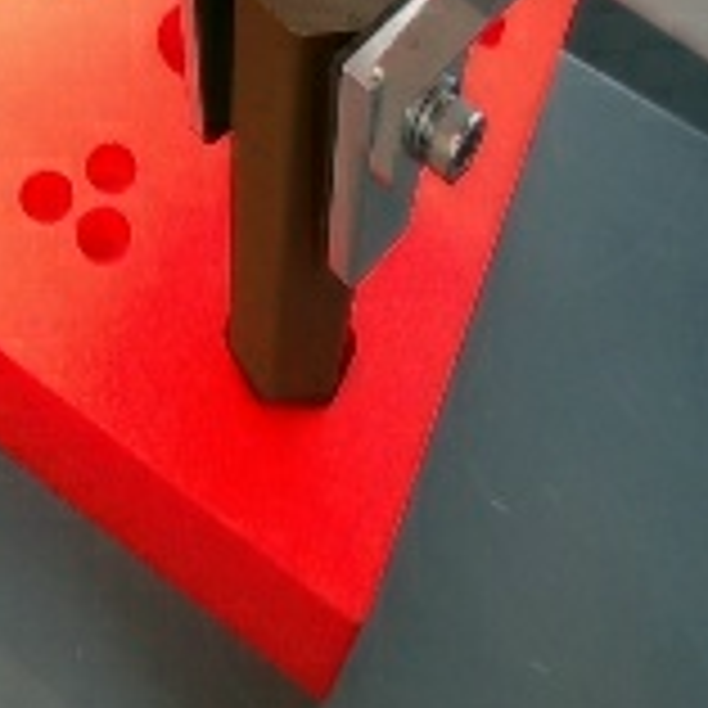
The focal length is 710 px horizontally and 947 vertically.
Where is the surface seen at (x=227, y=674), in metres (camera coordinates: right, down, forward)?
(-0.035, 0.066, 0.193)

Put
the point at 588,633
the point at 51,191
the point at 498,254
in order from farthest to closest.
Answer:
1. the point at 498,254
2. the point at 588,633
3. the point at 51,191

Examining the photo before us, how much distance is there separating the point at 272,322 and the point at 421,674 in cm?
9.6

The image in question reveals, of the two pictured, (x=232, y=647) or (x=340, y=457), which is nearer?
(x=340, y=457)

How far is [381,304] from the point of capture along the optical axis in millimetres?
196

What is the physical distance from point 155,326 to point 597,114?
244 mm

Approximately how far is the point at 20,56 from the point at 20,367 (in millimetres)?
89

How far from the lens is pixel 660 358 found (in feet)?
0.916

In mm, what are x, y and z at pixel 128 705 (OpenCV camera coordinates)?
(-60, 70, 183)

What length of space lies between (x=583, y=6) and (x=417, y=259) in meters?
0.206

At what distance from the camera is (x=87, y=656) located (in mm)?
186

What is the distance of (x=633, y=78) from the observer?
0.357 metres

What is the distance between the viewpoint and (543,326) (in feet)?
0.899

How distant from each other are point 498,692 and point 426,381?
0.073 meters

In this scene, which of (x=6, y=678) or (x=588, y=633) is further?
(x=588, y=633)

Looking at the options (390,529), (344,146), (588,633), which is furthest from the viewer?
(588,633)

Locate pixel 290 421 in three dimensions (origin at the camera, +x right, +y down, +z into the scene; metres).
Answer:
(-0.016, 0.012, 0.173)

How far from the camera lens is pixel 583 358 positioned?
0.889 ft

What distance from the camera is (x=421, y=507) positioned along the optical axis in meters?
0.229

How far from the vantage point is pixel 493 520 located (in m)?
0.233

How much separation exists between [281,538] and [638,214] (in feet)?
0.719

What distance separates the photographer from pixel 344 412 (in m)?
0.178
